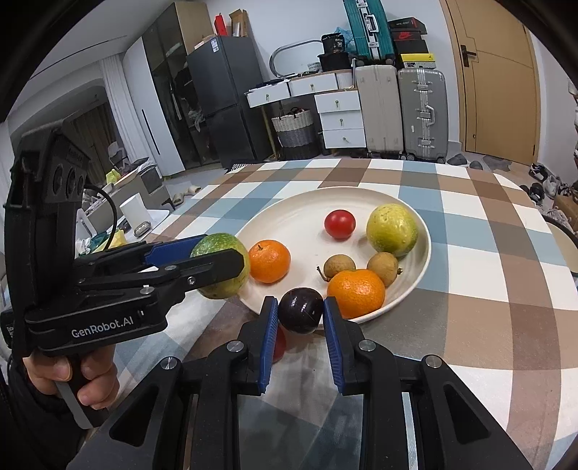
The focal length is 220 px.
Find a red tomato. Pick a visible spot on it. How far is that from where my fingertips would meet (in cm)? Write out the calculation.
Where the fingertips would meet: at (301, 310), depth ≈ 12.9 cm
Red tomato: at (340, 222), depth ≈ 21.8 cm
Forward = object depth − fingertip depth = 21.8 − 12.9 = 8.9 cm
Right of the fingertips ≈ 3.9 cm
Down from the fingertips ≈ -6.3 cm
Total distance = √(forward² + right² + down²) = √(8.9² + 3.9² + (-6.3)²) = 11.6 cm
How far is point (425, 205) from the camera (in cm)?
25.3
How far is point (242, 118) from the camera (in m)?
1.901
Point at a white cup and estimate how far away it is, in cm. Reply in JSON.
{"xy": [133, 208], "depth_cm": 63.5}
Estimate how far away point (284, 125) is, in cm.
176.9
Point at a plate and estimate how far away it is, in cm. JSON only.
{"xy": [293, 221], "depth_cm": 27.6}
